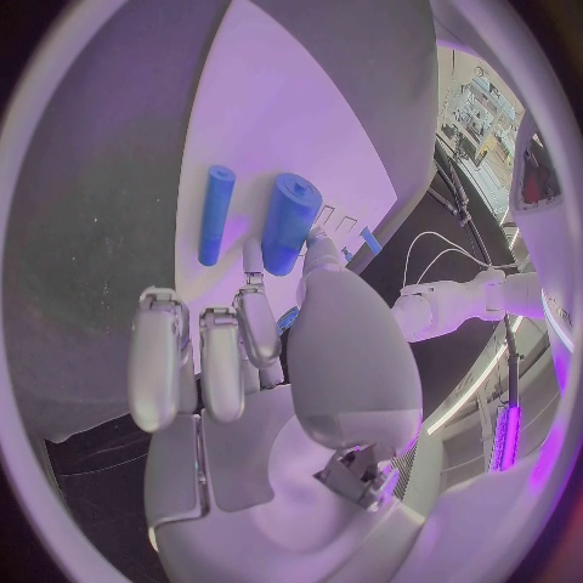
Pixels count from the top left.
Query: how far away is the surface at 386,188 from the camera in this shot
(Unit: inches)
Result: 8.8 inches
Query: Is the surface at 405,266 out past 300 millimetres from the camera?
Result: Yes
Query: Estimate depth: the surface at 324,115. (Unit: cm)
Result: 8.4 centimetres
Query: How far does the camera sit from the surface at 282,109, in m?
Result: 0.069 metres
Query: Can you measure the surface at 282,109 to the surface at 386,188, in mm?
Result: 236 millimetres
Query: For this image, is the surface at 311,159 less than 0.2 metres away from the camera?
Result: Yes
